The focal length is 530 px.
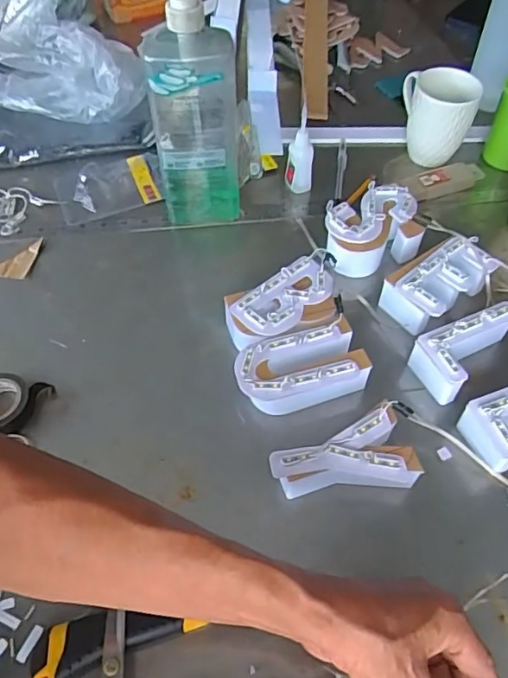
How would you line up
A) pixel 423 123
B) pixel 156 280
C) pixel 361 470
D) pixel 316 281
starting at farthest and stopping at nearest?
pixel 423 123, pixel 156 280, pixel 316 281, pixel 361 470

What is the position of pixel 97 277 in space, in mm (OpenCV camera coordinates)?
(-179, -71, 609)

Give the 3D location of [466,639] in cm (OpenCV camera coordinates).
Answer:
(13.2, 18.7, 33.1)

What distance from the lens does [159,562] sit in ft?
0.96

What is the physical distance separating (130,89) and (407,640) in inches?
28.66

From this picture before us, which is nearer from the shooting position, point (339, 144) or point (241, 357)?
point (241, 357)

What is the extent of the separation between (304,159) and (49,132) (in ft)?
1.21

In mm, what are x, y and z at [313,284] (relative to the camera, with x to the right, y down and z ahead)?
(61, -56, 547)

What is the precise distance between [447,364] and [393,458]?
116mm

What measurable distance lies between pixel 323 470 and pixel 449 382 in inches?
6.04

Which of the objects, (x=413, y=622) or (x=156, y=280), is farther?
(x=156, y=280)

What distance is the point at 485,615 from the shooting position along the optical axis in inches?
16.33

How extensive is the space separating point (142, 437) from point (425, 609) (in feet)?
0.94

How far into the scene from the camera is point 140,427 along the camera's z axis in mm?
515

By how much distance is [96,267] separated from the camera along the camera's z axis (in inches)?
24.34

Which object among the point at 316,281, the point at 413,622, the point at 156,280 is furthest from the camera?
the point at 156,280

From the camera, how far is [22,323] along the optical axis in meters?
0.57

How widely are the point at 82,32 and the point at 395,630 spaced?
760 mm

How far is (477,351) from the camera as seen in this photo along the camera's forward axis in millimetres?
559

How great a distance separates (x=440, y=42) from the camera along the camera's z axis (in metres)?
0.99

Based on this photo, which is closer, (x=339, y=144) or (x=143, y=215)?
(x=143, y=215)

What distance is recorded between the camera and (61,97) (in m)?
0.73

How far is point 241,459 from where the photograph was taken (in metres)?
0.50
